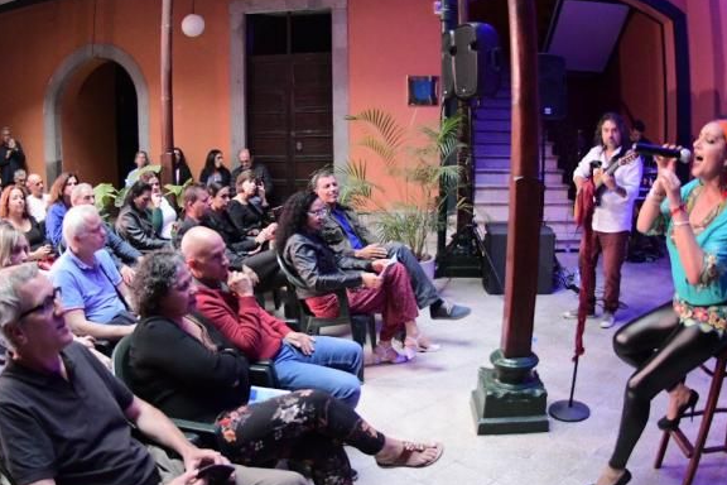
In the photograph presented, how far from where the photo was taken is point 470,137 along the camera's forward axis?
6.75 metres

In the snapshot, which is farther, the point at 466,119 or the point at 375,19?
the point at 375,19

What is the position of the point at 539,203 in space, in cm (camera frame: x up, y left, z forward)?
(20, -89, 339)

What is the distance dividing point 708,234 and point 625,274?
15.0 ft

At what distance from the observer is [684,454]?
9.65 ft

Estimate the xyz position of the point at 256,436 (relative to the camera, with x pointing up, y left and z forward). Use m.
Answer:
(-0.67, 0.37, 2.32)

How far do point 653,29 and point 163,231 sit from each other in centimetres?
754

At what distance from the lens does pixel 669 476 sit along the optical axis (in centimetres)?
295

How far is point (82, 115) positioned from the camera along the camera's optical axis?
1233 cm

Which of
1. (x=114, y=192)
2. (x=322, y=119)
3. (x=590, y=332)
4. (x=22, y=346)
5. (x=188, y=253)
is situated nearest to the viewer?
(x=22, y=346)

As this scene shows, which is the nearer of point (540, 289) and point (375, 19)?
point (540, 289)

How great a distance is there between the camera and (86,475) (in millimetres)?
1889

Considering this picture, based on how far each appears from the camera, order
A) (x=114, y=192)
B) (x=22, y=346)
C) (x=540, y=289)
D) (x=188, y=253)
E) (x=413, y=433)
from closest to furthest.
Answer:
(x=22, y=346), (x=188, y=253), (x=413, y=433), (x=540, y=289), (x=114, y=192)

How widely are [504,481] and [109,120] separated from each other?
490 inches

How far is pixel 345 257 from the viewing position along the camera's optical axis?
15.4 ft

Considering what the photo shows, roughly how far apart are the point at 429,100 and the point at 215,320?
6863 mm

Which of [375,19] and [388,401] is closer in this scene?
[388,401]

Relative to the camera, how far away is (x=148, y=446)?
7.42 ft

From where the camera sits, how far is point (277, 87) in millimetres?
10002

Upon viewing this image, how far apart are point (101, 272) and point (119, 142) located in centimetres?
1078

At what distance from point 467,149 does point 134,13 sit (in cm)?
662

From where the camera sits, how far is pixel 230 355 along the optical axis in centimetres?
259

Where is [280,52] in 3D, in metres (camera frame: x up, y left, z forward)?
(2.97, 1.30, 10.19)
